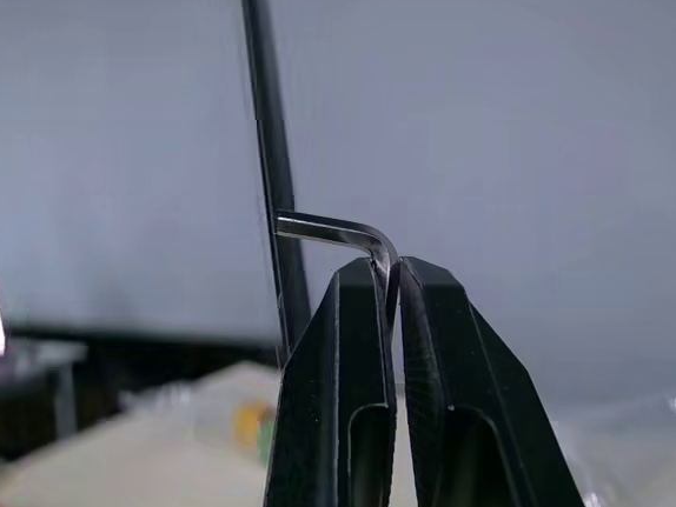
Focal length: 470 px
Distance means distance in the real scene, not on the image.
Going straight from pixel <272, 173> to pixel <511, 364> covers 80.4 cm.
Going straight from pixel <277, 89> to pixel <345, 339> covers 82.0 cm.
Going straight from pixel <209, 7> to pixel <362, 353> covers 94.0 cm.
The camera is separated from pixel <422, 465> by 6.8 cm.
The estimated depth of pixel <345, 339> from the camera is 6.8 cm.
